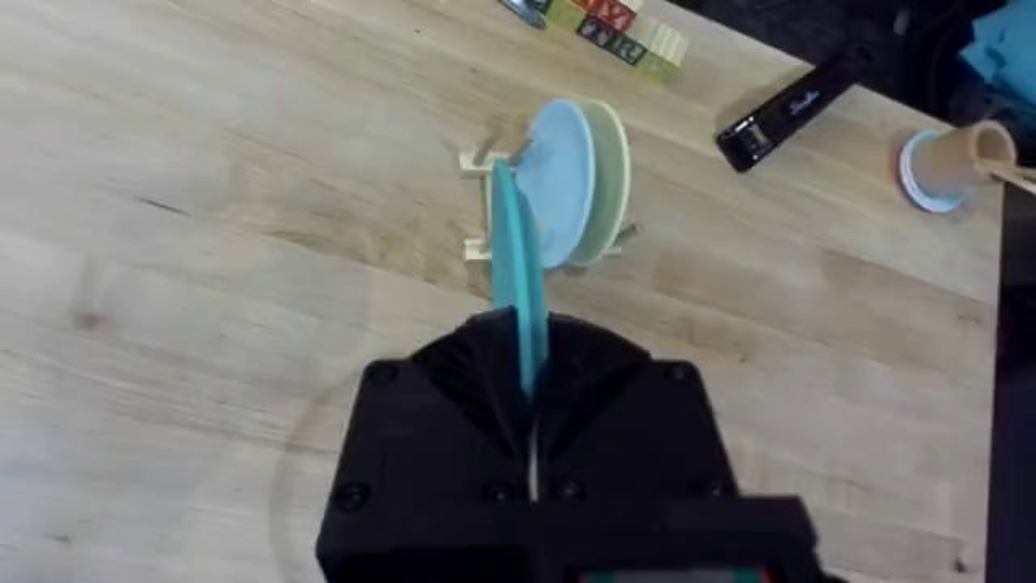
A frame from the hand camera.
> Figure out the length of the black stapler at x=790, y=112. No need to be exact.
Around 15 cm long.
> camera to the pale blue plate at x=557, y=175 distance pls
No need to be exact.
Around 40 cm.
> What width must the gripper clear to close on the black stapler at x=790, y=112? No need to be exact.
Around 3 cm, I'd say.
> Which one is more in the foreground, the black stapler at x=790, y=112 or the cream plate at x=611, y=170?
the cream plate
